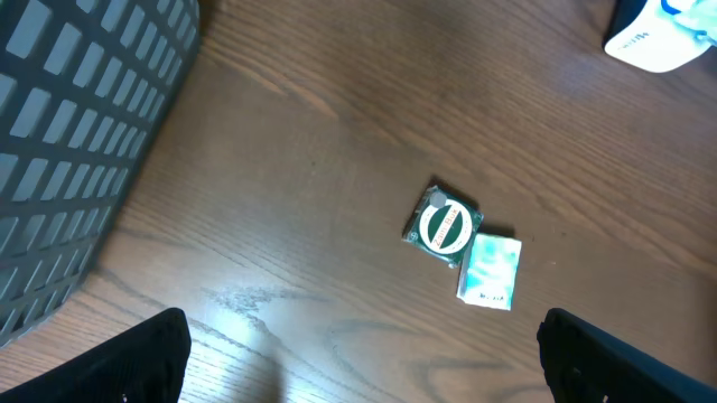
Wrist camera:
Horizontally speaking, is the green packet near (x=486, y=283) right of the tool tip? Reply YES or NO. YES.
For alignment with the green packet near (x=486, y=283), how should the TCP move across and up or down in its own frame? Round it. In the gripper's frame, pointing the fingers straight at the green packet near (x=486, y=283) calls for a shift of 0.13 m right and 0.17 m down.
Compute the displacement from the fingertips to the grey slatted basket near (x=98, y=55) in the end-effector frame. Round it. That's 0.15 m left, 0.06 m up and 0.16 m forward.
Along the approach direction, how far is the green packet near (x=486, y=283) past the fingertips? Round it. 0.23 m in the pointing direction.
